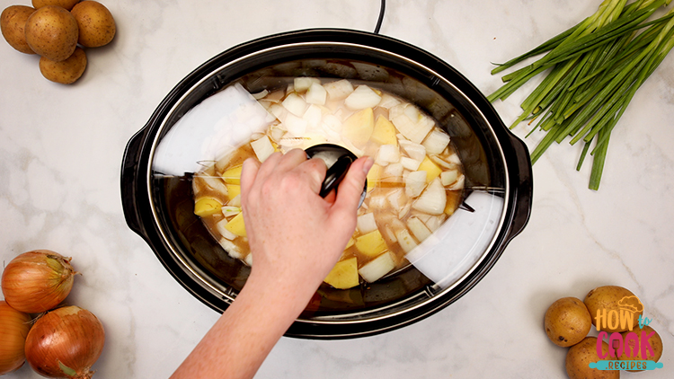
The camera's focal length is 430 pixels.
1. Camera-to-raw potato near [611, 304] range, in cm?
About 51.6 cm
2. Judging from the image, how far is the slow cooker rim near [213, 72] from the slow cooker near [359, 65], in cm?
About 14.8 cm
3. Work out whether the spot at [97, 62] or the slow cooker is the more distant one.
The spot at [97, 62]
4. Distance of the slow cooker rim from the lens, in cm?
About 42.4 cm
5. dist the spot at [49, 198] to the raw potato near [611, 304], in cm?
About 71.5 cm
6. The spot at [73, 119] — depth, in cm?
About 56.4 cm
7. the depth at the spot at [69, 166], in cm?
About 56.3 cm
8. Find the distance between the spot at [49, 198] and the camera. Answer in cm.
About 56.5 cm
